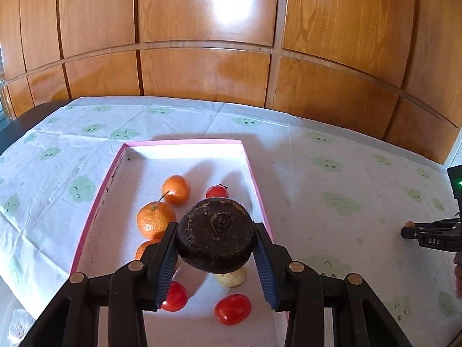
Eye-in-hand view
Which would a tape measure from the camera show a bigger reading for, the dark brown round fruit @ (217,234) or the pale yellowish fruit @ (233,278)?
the pale yellowish fruit

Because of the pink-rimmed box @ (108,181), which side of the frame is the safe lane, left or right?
right

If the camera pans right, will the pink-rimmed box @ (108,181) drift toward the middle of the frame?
no

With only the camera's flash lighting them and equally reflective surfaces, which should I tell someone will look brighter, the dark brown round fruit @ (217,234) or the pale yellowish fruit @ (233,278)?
the dark brown round fruit

